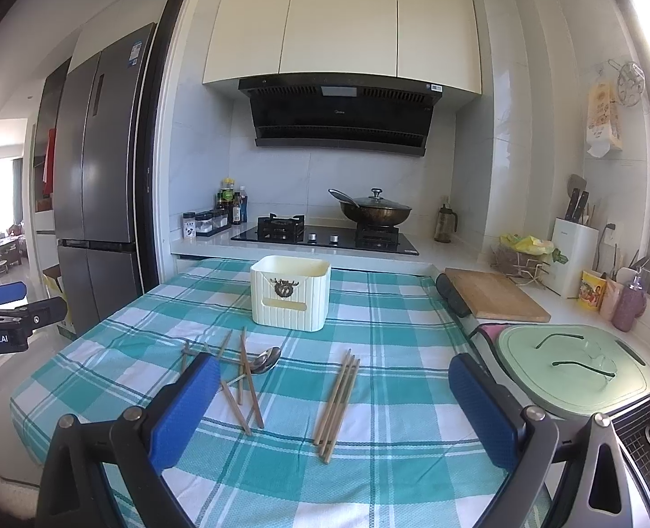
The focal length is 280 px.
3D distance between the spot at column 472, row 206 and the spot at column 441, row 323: 70.4 centimetres
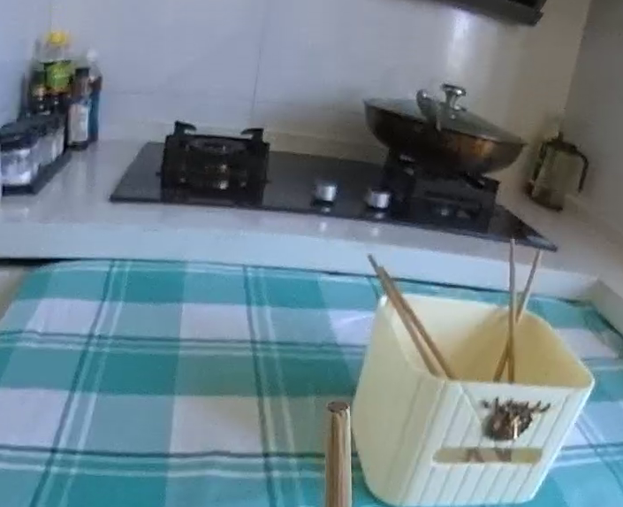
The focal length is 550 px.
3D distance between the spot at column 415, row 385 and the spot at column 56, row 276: 49.9 centimetres
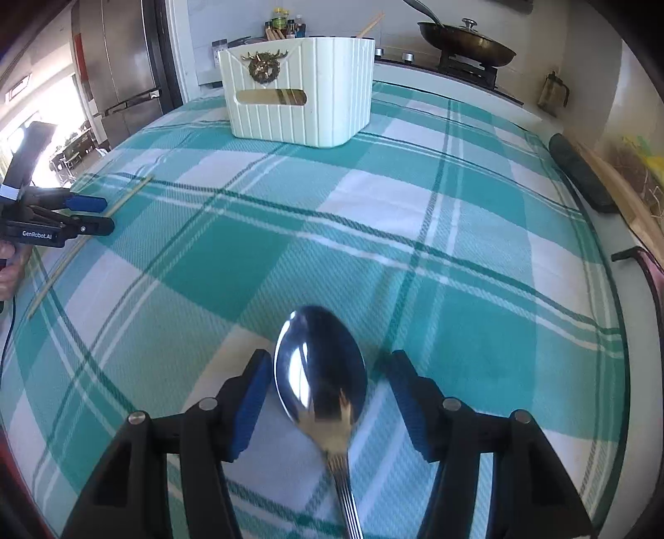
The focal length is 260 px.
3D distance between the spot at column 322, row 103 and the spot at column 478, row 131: 29.2 centimetres
